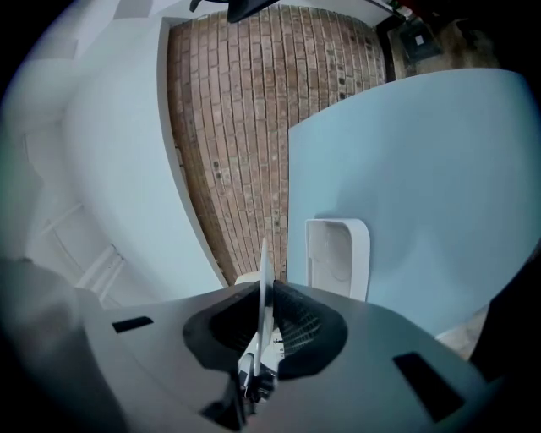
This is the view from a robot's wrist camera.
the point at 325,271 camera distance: 252 mm.
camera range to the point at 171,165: 582 mm.
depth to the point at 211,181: 768 mm.
